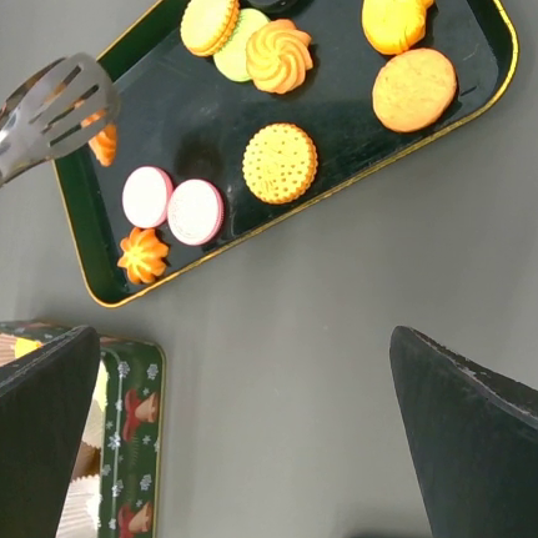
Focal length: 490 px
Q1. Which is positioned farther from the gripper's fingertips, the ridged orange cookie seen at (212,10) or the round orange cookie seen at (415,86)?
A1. ridged orange cookie

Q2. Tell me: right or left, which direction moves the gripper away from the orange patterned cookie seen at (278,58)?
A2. left

